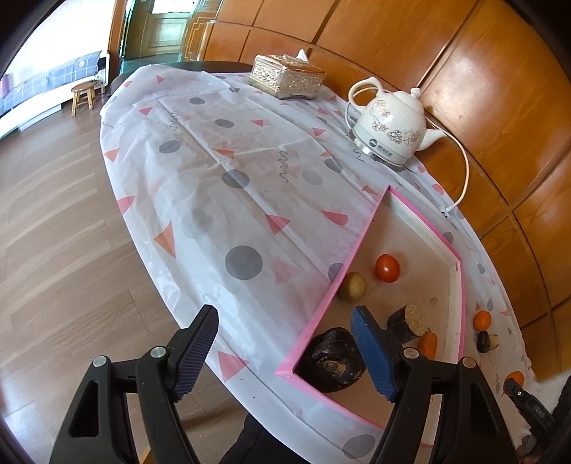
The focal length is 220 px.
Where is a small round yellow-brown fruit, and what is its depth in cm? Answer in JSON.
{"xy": [353, 286], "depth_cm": 17.6}
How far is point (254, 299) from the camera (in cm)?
16.8
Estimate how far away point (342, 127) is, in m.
0.452
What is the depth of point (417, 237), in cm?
30.1
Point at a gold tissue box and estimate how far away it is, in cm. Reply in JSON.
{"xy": [284, 76], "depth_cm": 39.0}
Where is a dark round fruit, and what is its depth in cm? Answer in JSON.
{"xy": [332, 364], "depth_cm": 12.8}
